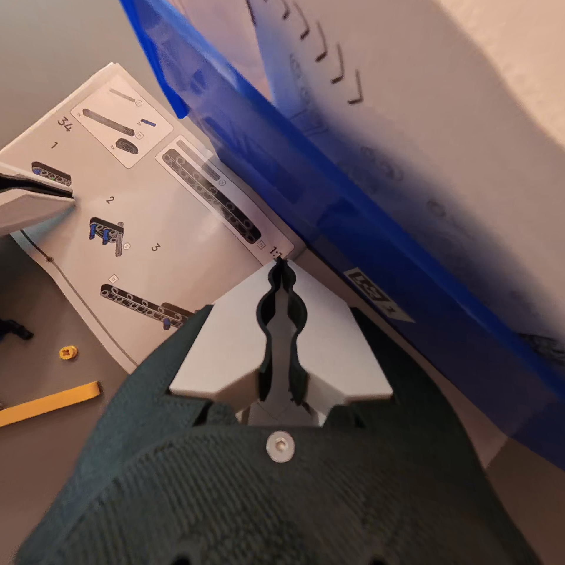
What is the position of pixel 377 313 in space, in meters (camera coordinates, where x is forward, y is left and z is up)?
(0.160, -0.064, -0.021)

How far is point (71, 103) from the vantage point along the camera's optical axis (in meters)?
0.159

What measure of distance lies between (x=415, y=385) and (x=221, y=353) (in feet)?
0.189

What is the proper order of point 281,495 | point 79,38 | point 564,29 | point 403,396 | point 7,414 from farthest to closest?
point 79,38 > point 7,414 > point 403,396 > point 281,495 > point 564,29

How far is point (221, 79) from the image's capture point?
0.063 metres

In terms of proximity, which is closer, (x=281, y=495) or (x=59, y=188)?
(x=281, y=495)

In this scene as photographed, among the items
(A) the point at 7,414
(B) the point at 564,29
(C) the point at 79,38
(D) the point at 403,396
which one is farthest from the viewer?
(C) the point at 79,38

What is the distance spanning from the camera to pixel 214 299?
149 millimetres

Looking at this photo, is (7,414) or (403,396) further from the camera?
(7,414)

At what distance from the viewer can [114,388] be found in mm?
147

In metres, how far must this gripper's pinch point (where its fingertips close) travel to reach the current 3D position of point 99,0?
0.229

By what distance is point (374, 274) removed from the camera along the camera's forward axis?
0.103 metres

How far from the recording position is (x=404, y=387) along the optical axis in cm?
6.5

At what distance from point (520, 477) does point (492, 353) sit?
0.167 meters

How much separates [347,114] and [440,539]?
8.4 centimetres

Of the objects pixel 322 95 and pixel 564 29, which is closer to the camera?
pixel 564 29

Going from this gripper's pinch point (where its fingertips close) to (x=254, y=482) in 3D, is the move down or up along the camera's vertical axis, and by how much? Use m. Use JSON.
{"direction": "down", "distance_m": 0.052}

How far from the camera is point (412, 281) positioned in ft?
0.244

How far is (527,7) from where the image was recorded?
2.2cm

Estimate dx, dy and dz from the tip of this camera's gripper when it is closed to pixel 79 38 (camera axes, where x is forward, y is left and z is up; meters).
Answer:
(0.013, 0.142, 0.156)

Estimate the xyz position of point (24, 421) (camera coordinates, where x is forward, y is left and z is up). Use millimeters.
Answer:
(141, 154, -83)

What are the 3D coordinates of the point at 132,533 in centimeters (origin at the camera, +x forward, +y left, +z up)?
(3.9, 2.5, -4.1)

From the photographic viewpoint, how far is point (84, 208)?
5.97 inches

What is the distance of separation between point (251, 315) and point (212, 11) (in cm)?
10.6

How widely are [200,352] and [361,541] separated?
0.057 meters

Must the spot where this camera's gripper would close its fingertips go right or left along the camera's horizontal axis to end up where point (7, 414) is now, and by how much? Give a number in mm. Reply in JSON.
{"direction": "left", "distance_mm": 156}

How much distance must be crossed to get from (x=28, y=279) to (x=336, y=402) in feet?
0.646
